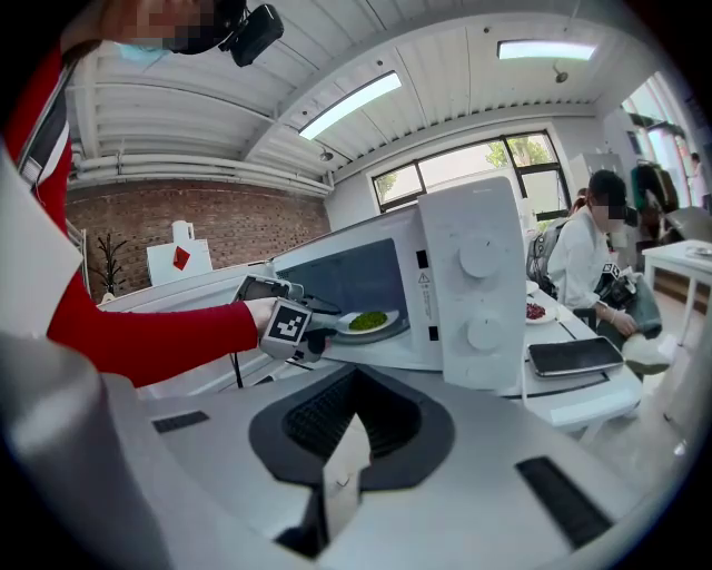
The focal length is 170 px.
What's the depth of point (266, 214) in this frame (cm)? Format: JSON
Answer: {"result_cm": 212.4}
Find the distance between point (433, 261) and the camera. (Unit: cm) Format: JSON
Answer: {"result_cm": 14.9}
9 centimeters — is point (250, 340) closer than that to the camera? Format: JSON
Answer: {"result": false}
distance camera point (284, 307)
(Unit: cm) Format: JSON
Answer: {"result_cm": 19.3}
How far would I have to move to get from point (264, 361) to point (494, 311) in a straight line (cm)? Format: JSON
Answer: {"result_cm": 39.2}
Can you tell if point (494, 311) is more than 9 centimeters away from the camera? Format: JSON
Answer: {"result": true}
